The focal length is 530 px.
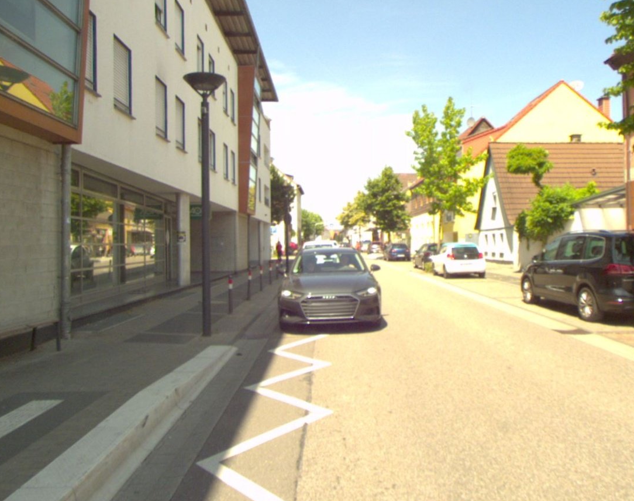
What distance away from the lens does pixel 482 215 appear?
31417 millimetres

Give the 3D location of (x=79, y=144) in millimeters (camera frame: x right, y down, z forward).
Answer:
(-4017, -1797, 9078)

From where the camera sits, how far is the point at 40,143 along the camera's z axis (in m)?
7.45

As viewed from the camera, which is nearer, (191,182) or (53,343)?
(53,343)

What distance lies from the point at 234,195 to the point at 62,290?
15.8 meters

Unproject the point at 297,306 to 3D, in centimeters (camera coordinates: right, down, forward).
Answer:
(-31, 94, 883)

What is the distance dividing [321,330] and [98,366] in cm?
412

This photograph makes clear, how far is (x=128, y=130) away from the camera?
1135 centimetres

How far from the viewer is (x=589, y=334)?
29.3 ft

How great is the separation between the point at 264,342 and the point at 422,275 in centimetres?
1579

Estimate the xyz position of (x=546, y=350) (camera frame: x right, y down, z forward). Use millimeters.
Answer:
(3355, 1454, 7709)

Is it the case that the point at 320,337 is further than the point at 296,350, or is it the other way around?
the point at 320,337

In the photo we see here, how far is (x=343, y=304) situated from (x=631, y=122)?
532 centimetres

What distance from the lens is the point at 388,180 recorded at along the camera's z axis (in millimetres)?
44063

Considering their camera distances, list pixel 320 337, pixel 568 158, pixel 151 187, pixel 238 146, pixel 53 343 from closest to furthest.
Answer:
pixel 53 343 → pixel 320 337 → pixel 151 187 → pixel 238 146 → pixel 568 158

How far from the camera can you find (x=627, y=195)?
15.9 meters

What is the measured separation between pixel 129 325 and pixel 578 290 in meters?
8.58

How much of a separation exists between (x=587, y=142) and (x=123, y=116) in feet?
85.1

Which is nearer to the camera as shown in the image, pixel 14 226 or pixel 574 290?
pixel 14 226

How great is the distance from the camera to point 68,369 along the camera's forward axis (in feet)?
22.6

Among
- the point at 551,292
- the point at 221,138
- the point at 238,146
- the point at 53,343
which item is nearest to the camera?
the point at 53,343

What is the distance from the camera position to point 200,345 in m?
8.80

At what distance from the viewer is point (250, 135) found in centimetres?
2514
